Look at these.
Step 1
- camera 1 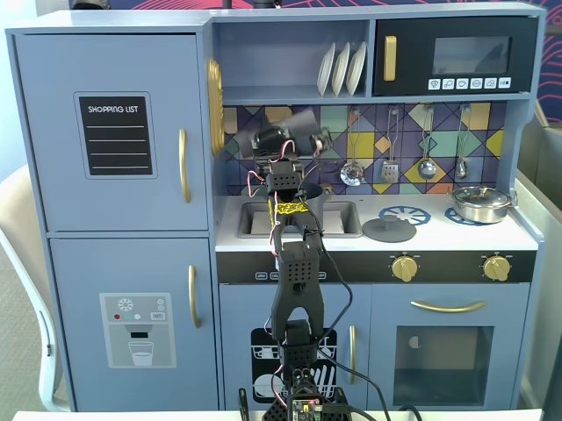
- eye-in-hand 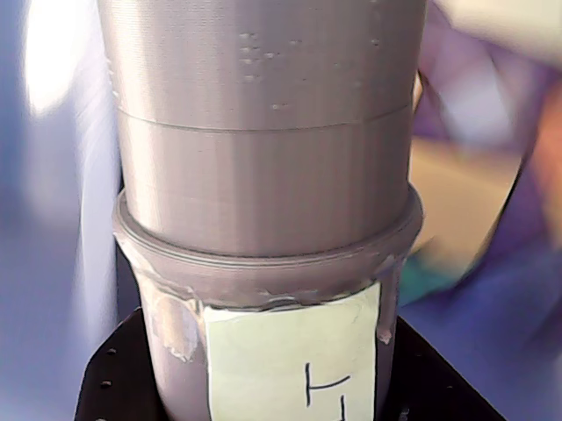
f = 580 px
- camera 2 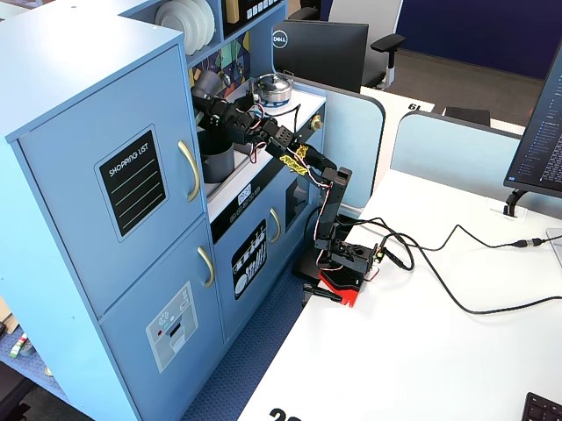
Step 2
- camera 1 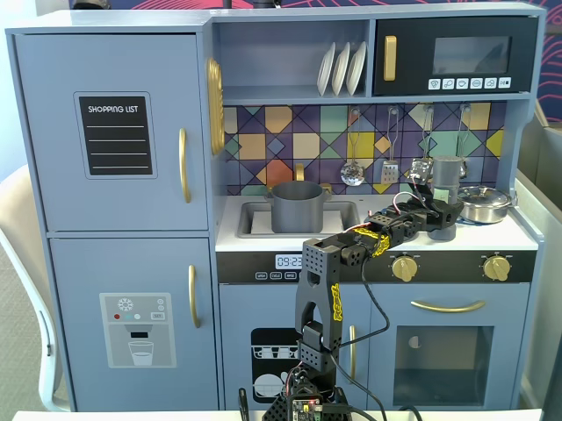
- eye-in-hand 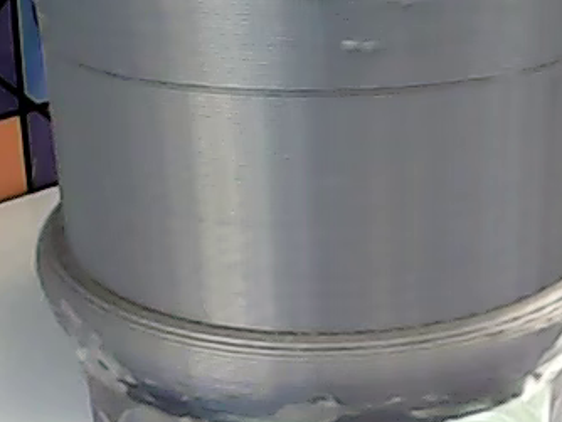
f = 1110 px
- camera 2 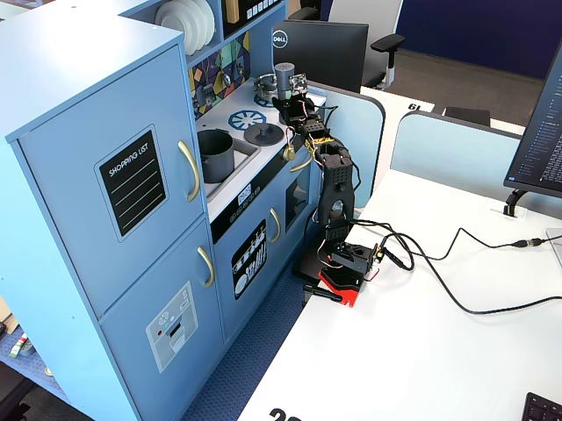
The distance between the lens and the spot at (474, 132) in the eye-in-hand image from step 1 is 9.8 inches.
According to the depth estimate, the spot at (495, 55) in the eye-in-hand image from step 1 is 9.0 inches from the camera.
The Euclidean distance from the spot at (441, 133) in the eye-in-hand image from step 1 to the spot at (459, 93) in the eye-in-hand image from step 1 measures 0.8 inches.
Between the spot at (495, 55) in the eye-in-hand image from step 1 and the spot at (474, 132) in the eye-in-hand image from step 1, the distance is 1.4 inches.
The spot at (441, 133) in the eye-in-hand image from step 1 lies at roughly 9.9 inches from the camera.
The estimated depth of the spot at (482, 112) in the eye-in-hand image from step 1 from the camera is 9.6 inches.
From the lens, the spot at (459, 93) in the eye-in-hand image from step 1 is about 9.5 inches away.
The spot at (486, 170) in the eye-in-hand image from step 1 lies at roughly 10.3 inches from the camera.
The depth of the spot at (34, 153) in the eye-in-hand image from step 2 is 11.2 inches.
